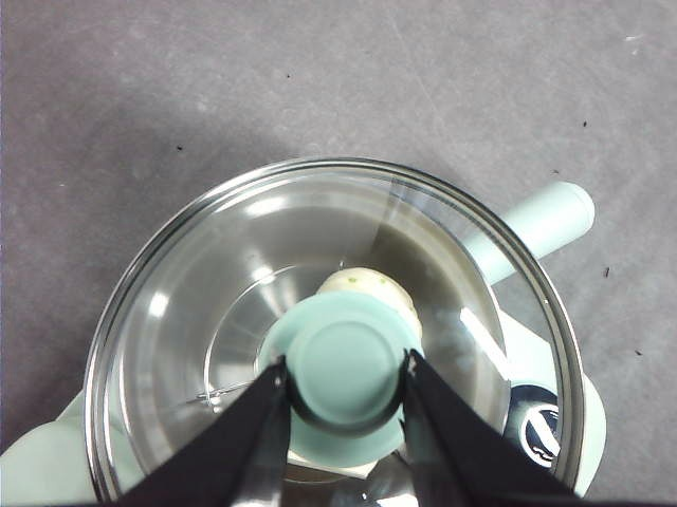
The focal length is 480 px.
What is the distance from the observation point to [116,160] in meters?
0.360

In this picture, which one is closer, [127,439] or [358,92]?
[127,439]

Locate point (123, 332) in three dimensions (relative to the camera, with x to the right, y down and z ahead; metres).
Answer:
(-0.074, 0.026, 0.160)

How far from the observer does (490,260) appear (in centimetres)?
17.1

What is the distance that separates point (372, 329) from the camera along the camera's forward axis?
0.369 ft

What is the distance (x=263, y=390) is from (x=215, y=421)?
0.046 feet

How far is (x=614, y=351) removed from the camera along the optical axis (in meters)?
0.351

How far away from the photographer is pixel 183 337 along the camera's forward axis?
175 mm

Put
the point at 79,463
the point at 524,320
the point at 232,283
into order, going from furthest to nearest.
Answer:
the point at 524,320 > the point at 79,463 > the point at 232,283

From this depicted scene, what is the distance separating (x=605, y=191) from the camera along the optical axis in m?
0.384

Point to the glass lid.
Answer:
[211,318]

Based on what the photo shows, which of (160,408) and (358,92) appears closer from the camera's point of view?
(160,408)

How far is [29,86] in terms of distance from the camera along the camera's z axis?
0.370m

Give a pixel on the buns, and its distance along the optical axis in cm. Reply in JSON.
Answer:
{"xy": [364, 282], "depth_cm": 18.1}

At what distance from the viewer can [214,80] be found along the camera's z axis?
38.3cm

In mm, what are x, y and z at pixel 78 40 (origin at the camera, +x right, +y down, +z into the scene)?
(-213, -170, 384)

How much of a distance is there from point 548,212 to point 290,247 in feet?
0.457

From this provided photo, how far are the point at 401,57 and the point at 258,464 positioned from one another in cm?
37.6

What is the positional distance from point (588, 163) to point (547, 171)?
0.119 ft
